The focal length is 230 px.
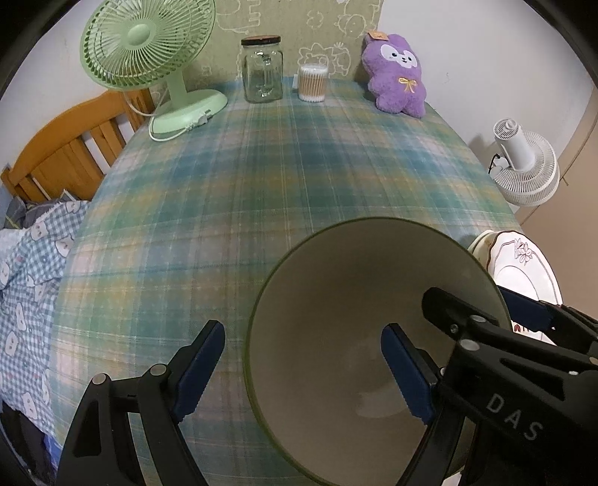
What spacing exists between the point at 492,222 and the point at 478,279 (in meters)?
0.249

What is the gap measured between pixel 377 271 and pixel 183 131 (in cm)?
37.6

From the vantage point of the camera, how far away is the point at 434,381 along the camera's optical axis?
6.3cm

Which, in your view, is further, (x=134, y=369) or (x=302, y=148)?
(x=302, y=148)

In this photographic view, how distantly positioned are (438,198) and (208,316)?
30.0cm

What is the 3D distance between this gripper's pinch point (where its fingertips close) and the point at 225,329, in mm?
78

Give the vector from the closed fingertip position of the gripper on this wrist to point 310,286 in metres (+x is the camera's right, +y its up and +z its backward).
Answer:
(0.004, 0.023, 0.025)

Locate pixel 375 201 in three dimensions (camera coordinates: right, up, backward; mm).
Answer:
(83, 67, -244)

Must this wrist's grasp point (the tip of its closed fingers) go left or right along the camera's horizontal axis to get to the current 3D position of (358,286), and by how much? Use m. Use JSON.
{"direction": "right", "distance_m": 0.030}

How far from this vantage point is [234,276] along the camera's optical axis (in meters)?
0.196

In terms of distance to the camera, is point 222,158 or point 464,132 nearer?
point 222,158

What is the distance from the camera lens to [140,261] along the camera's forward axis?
0.198 meters

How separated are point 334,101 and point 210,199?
0.327 metres

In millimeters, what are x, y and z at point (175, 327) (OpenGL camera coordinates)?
(-109, -58, -171)

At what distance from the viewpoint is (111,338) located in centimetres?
15.7

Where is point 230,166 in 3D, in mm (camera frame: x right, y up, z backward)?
(-91, 120, -265)

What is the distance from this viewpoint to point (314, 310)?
4.30 inches

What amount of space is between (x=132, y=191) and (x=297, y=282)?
0.293m

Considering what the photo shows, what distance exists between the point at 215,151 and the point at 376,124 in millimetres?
272

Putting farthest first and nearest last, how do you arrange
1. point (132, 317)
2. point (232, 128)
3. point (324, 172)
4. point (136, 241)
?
1. point (232, 128)
2. point (324, 172)
3. point (136, 241)
4. point (132, 317)

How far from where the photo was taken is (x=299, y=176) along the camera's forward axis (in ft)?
0.846

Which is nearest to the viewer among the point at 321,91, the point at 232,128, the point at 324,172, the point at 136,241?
the point at 136,241

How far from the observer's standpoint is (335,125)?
0.322m

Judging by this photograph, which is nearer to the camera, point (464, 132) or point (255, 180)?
point (255, 180)

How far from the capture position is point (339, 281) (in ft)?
0.373

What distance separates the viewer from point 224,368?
0.522 feet

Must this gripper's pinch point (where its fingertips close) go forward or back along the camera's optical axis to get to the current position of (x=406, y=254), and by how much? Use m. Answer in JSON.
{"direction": "back", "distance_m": 0.019}
